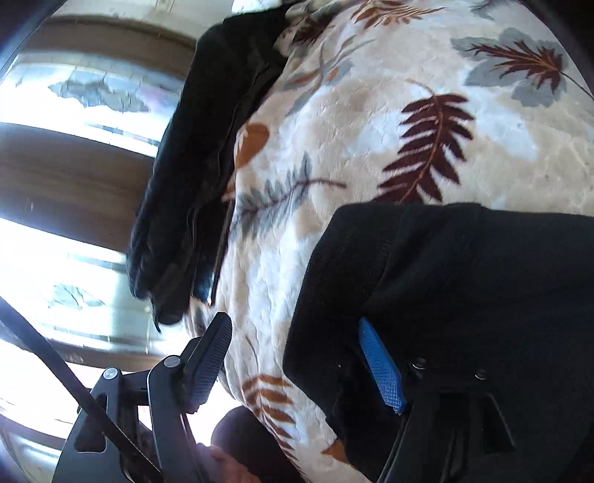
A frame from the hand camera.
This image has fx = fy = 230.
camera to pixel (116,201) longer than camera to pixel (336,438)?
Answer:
yes
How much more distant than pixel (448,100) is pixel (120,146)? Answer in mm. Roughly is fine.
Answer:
512
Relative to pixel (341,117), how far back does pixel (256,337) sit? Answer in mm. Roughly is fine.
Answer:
37
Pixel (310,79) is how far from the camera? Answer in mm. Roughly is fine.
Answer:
250
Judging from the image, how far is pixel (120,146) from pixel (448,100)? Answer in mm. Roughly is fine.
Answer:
1000
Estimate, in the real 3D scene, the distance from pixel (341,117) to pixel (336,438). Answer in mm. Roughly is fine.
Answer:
268
